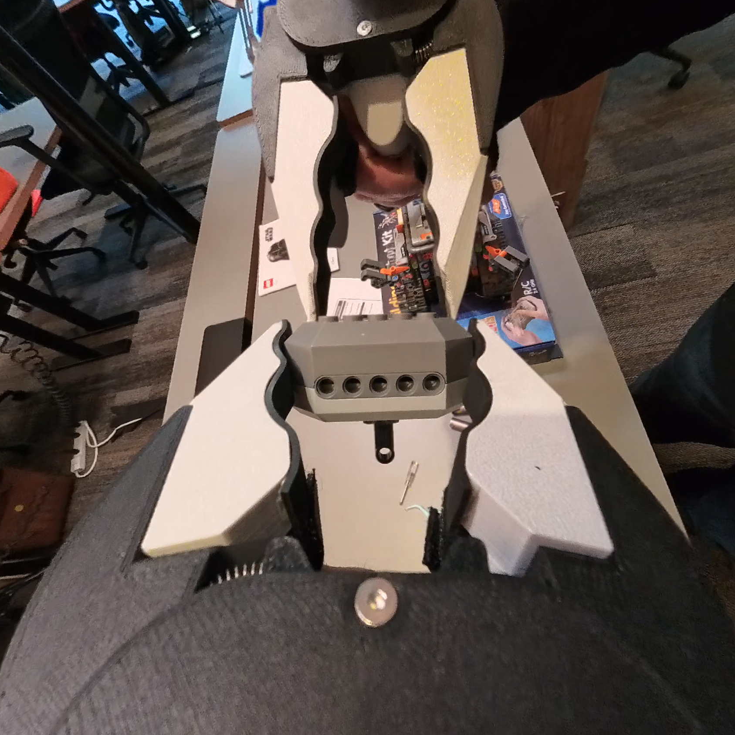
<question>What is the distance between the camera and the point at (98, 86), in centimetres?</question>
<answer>Close to 174.1 centimetres.</answer>
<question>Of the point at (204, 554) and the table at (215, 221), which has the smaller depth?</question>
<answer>Going with the point at (204, 554).</answer>
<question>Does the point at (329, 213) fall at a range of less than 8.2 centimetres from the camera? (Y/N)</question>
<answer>N</answer>
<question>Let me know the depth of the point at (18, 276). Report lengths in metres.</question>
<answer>Looks like 2.602 metres.</answer>
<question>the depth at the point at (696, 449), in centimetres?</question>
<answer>About 97.7 centimetres.</answer>
